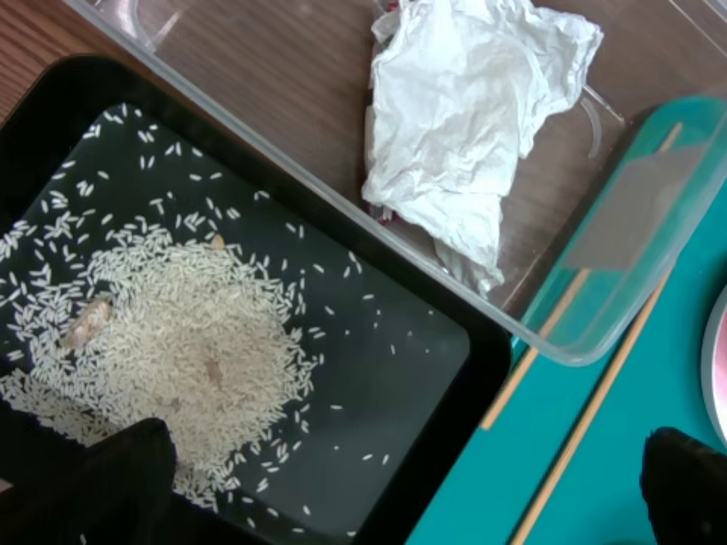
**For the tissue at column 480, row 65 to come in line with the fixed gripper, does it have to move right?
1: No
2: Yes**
1

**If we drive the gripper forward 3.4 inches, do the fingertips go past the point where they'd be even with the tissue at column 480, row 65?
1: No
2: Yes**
1

